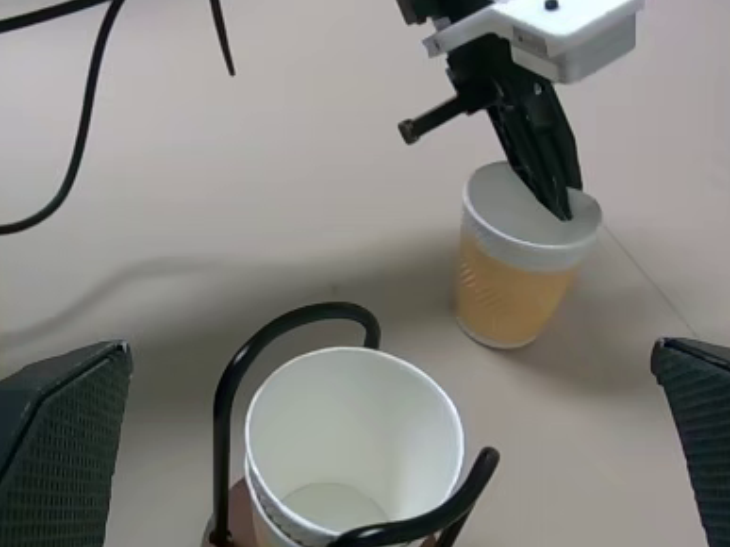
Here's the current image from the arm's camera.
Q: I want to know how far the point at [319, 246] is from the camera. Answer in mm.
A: 462
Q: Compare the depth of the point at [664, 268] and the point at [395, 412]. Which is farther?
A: point at [664, 268]
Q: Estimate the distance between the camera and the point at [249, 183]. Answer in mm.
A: 497
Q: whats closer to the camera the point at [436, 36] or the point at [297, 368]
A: point at [297, 368]
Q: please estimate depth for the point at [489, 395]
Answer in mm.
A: 399
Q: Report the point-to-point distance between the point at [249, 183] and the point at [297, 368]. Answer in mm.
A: 267
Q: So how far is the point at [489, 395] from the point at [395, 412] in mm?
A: 149
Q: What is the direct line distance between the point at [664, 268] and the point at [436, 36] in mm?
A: 234
